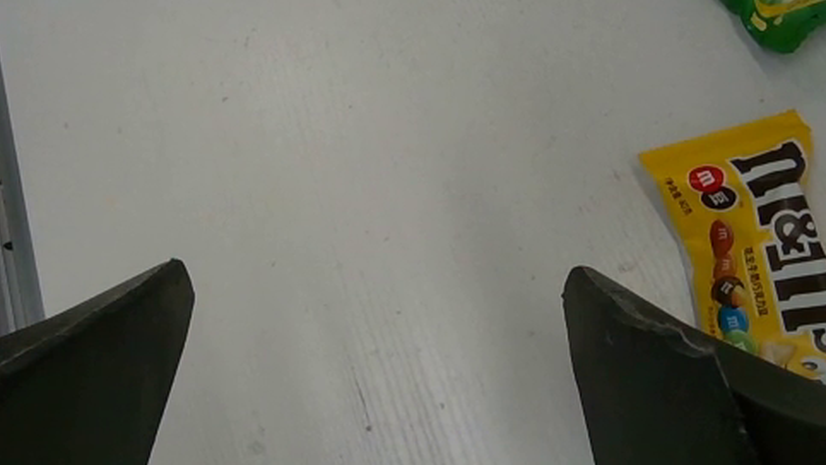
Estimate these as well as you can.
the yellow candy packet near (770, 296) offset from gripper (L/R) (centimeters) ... right 14.2
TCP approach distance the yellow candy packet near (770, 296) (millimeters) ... 50
